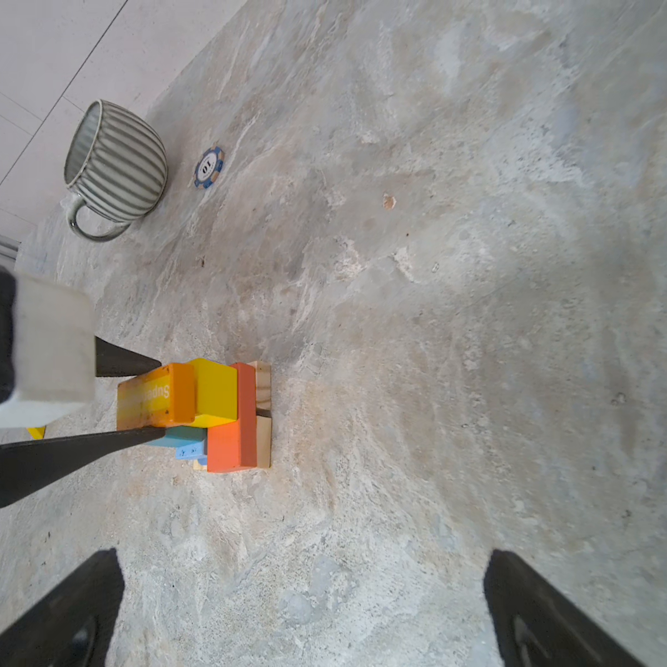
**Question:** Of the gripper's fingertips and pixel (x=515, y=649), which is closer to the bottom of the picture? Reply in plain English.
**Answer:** Pixel (x=515, y=649) is closer to the bottom edge than the gripper's fingertips.

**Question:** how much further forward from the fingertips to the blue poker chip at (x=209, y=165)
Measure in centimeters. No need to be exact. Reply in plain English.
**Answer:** Ignoring sideways offset, the blue poker chip at (x=209, y=165) is ahead of the fingertips along the gripper's pointing direction by 34 centimeters.

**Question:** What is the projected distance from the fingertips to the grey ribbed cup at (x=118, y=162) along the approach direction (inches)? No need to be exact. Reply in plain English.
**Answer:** Along the gripper's pointing direction, the grey ribbed cup at (x=118, y=162) lies ahead of the fingertips by 13 inches.

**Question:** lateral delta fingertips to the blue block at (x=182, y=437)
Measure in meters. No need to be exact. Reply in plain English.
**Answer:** Lining my fingers up with the blue block at (x=182, y=437) takes a sideways move of 0.07 meters to the left.

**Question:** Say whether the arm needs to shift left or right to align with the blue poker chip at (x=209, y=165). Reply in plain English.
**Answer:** With respect to the fingers, the blue poker chip at (x=209, y=165) is located on the left.

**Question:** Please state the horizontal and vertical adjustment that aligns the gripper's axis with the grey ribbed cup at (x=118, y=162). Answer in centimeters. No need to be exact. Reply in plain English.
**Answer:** Aligning the claw with the grey ribbed cup at (x=118, y=162) in gripper coordinates takes 17 centimeters to the left and 8 centimeters up.

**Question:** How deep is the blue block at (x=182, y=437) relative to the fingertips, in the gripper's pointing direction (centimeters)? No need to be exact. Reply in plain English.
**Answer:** The forward distance from the fingertips along the gripper's pointing direction to the blue block at (x=182, y=437) is 12 centimeters.

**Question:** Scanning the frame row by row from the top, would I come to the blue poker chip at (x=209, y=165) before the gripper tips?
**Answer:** Yes.

